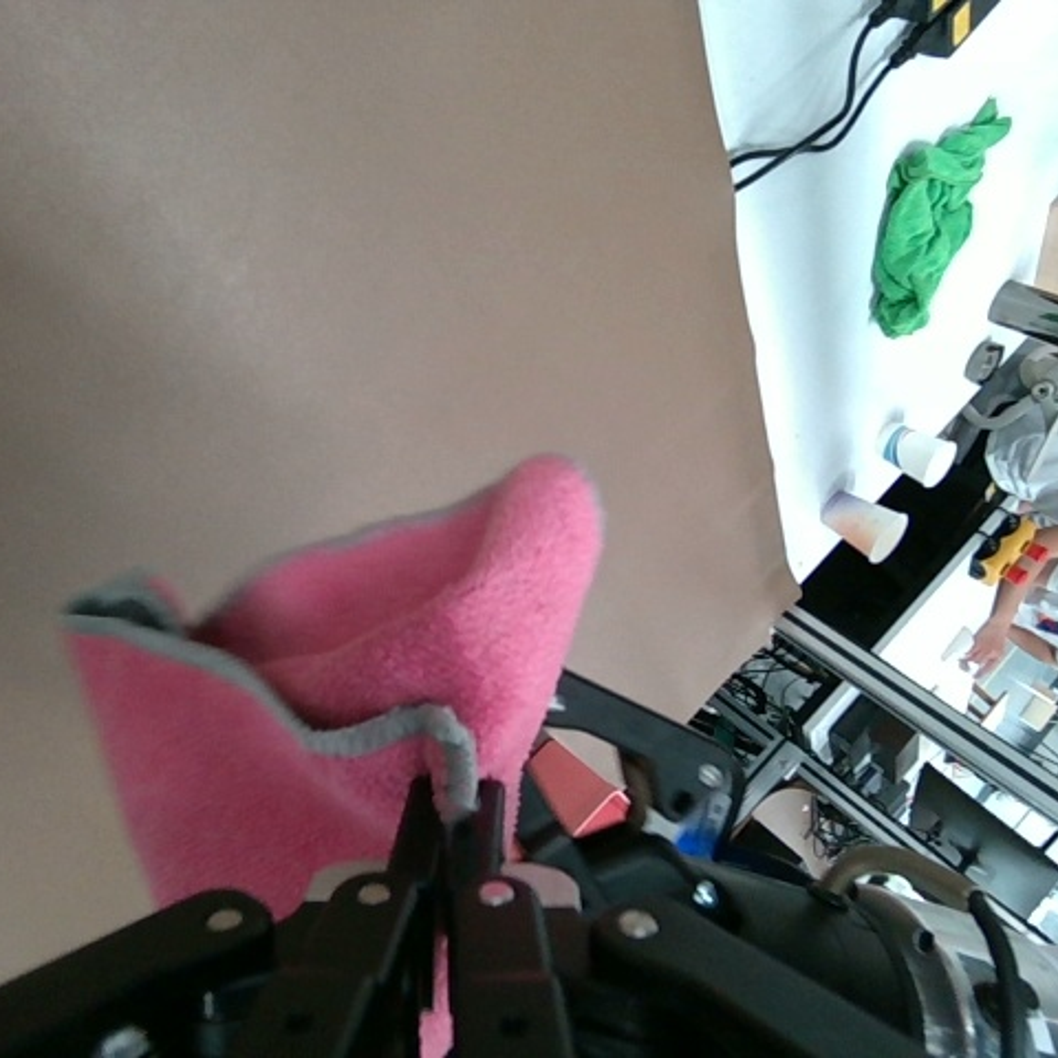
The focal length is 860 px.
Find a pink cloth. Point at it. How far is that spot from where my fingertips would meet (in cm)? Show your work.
Where the fingertips would meet: at (455, 861), depth ≈ 16.4 cm
Pink cloth: at (450, 607), depth ≈ 15.4 cm
Forward = object depth − fingertip depth = 15.4 − 16.4 = -1.0 cm
Right of the fingertips ≈ 0.0 cm
Down from the fingertips ≈ -5.0 cm
Total distance = √(forward² + right² + down²) = √((-1.0)² + 0.0² + (-5.0)²) = 5.1 cm
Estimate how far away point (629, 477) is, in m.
0.809
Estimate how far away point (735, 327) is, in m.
0.798
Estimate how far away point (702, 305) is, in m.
0.746
